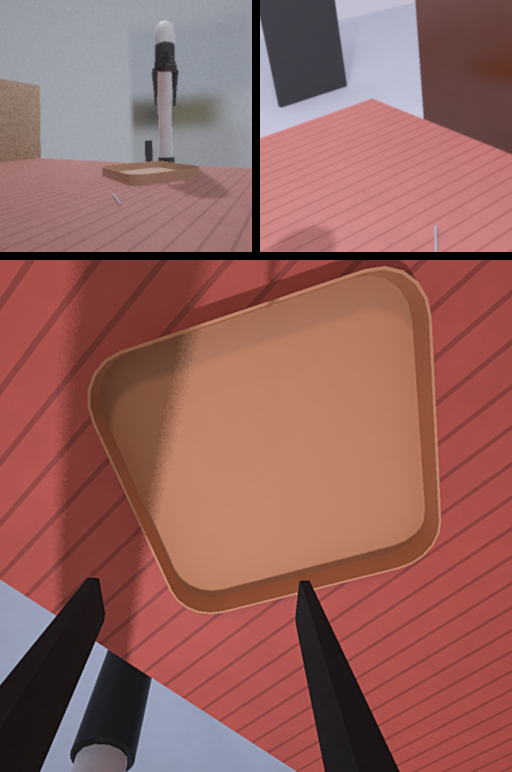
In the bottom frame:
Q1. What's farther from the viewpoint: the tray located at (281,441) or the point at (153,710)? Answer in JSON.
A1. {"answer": "point at (153,710)"}

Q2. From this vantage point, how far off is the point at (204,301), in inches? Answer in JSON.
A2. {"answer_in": 11.4}

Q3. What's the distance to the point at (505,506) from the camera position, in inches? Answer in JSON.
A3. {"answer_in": 15.6}

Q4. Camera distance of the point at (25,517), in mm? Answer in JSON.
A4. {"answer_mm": 356}

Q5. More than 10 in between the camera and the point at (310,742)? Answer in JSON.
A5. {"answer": true}

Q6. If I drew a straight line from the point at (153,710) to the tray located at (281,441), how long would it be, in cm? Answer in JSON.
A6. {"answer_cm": 137.8}

